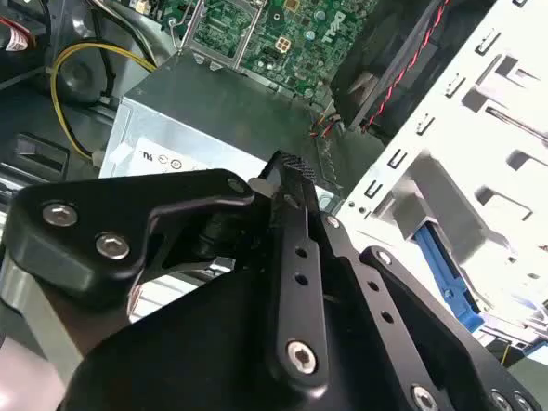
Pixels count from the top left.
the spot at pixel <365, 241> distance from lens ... 449 millimetres
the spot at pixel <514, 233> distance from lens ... 436 millimetres
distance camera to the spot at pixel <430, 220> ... 379 millimetres
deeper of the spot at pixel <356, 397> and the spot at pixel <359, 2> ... The spot at pixel <359, 2>
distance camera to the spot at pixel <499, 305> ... 304 millimetres
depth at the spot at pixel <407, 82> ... 187 millimetres
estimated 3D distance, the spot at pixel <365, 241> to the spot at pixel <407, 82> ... 286 millimetres
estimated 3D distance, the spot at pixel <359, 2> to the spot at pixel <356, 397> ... 303 millimetres
